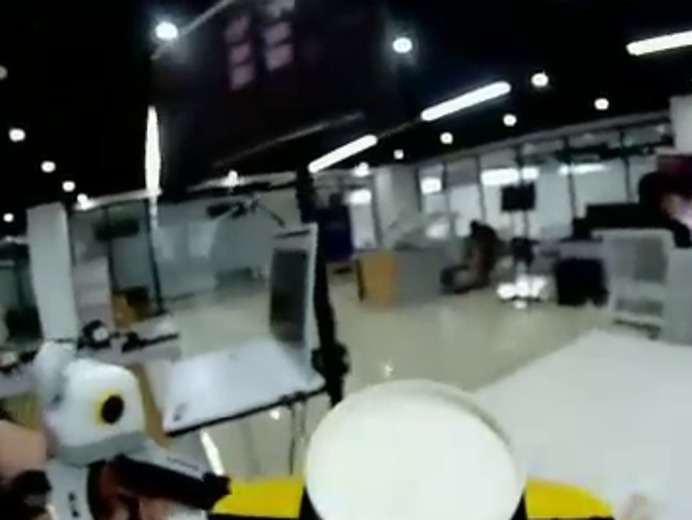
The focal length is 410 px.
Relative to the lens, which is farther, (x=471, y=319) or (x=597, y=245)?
(x=471, y=319)

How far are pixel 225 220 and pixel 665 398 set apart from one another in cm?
677.7

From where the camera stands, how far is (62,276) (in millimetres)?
5820

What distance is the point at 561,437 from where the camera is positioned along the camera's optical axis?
57.6 cm

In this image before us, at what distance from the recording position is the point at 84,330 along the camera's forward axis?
6.457 ft

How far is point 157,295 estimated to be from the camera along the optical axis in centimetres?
632.4

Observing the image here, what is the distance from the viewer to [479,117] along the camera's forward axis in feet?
19.493

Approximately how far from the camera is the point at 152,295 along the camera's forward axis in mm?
6383

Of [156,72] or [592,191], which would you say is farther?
[592,191]

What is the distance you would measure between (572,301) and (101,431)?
4.776m

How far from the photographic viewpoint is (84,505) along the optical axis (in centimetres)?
19.7

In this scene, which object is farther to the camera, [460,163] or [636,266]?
[460,163]

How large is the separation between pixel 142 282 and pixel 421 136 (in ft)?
16.877

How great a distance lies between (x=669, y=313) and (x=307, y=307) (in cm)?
98.1

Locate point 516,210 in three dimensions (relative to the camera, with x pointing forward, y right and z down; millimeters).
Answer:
(4615, 2016, -624)

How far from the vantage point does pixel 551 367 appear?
2.886ft

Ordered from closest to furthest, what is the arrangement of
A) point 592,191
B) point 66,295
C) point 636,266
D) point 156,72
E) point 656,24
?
1. point 156,72
2. point 636,266
3. point 656,24
4. point 592,191
5. point 66,295

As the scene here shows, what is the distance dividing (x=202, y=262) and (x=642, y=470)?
675.3 cm

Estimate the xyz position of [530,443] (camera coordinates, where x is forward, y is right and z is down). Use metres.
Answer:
(0.584, 0.300, 0.303)

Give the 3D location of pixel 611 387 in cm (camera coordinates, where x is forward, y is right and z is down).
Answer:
(70.2, 55.0, 26.0)

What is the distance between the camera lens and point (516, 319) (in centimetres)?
418.8

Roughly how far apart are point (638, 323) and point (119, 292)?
7006mm

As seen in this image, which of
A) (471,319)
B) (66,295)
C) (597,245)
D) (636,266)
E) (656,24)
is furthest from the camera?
(66,295)
